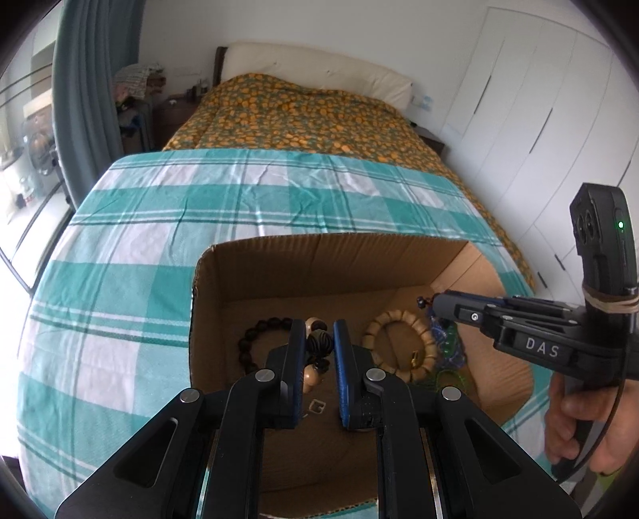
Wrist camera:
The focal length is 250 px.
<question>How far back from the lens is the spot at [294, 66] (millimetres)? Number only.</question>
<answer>1502</answer>
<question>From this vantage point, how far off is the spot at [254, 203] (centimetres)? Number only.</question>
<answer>36.1</answer>
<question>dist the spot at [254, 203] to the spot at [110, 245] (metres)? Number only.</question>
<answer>0.230</answer>
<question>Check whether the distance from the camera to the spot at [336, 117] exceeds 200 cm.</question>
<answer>no</answer>
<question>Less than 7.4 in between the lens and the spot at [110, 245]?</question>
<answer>no</answer>
